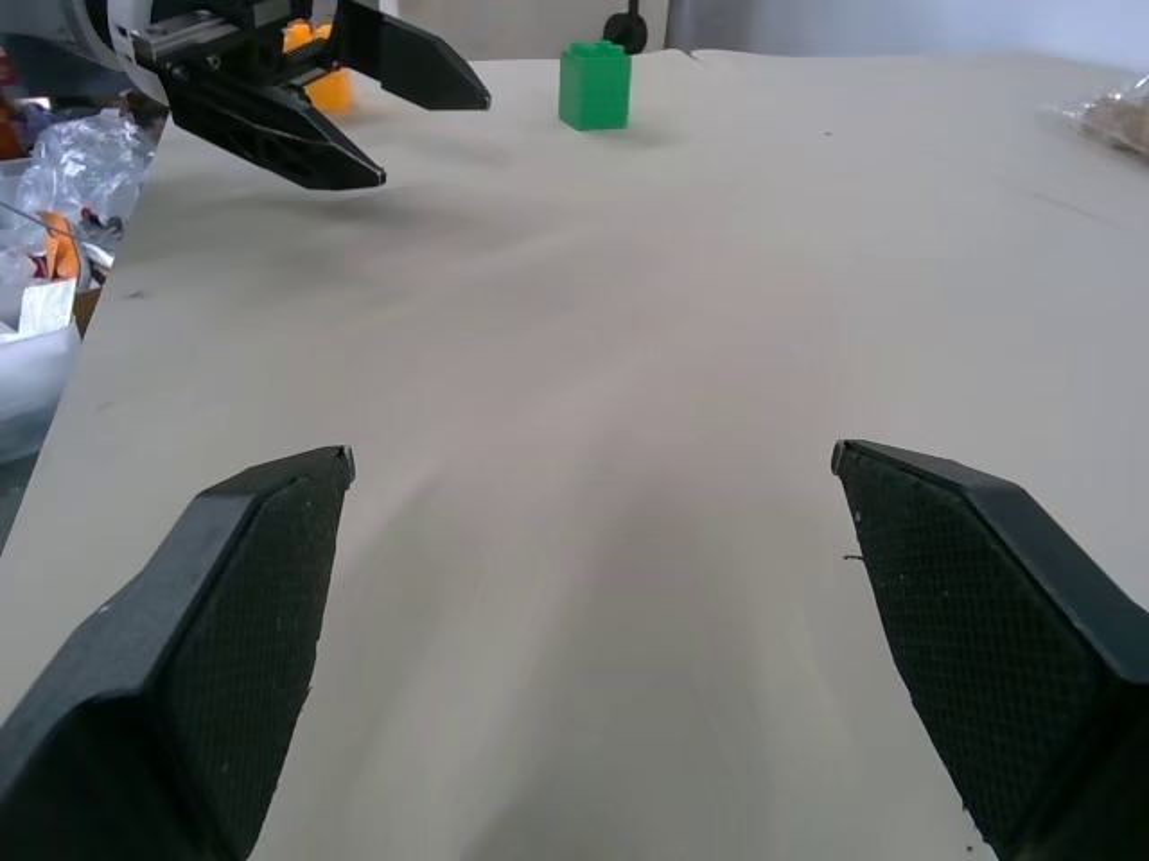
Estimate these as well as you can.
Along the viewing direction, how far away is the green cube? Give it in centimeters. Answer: That's 38.3 centimetres.
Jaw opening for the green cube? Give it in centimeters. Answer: Just about 3.8 centimetres.
